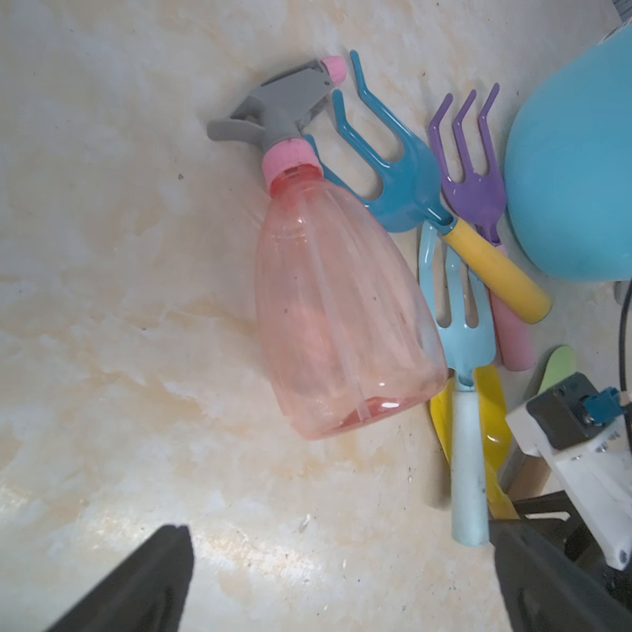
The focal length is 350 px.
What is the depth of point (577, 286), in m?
0.368
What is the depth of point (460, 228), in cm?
26.3
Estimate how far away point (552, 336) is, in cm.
34.6
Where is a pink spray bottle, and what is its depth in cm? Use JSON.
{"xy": [354, 354], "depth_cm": 14.4}
